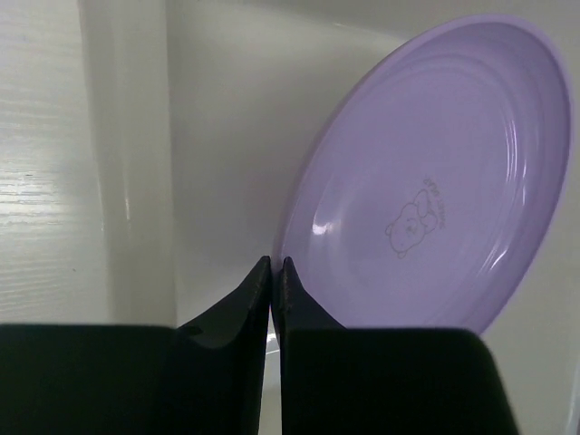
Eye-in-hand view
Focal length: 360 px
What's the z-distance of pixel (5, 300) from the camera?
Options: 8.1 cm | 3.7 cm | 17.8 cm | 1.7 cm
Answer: 17.8 cm
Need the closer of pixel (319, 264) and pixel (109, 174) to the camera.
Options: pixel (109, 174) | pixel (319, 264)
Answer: pixel (319, 264)
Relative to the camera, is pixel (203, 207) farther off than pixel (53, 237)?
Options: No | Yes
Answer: Yes
